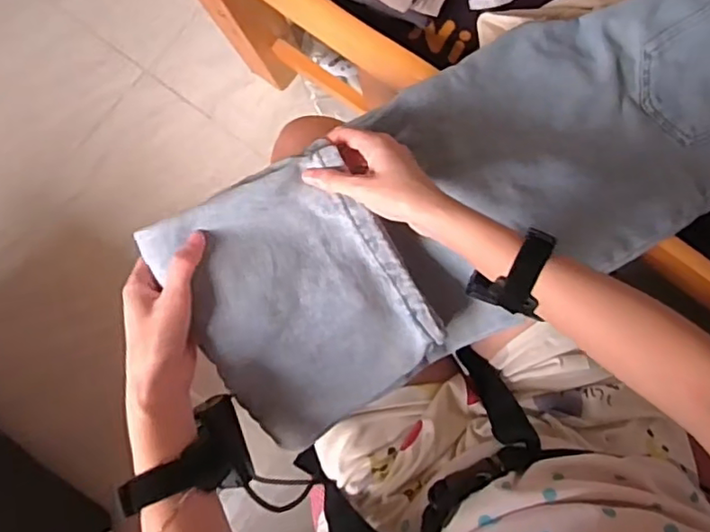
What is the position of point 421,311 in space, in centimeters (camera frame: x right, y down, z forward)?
(6.0, 3.7, 51.1)

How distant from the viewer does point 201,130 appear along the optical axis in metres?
1.06

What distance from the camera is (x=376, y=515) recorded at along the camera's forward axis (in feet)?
1.74

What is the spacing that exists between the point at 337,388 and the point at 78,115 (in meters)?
0.81

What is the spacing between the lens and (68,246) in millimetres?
1084

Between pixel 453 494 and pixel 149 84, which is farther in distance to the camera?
pixel 149 84

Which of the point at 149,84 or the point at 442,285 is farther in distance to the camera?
the point at 149,84

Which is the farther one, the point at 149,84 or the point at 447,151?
the point at 149,84

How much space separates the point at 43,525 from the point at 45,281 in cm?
39.9

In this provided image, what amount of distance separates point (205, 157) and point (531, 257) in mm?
788

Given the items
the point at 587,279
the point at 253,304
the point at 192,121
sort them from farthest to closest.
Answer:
the point at 192,121 > the point at 253,304 > the point at 587,279

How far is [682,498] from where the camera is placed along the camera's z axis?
449 mm

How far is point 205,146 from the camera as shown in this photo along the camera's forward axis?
106.6cm

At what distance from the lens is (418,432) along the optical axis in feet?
1.74

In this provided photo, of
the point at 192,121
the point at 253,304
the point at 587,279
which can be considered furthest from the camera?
the point at 192,121

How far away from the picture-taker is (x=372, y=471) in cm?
54.1

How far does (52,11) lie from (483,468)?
1064mm

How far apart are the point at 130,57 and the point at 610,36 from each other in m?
0.85

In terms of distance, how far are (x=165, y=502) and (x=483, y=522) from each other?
0.22 metres

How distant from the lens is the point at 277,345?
514 millimetres

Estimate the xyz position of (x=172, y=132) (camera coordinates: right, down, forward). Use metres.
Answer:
(-0.304, -0.235, 1.068)

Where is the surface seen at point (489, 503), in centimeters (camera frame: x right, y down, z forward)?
(10.2, 17.3, 44.2)

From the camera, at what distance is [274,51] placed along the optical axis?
0.91 meters
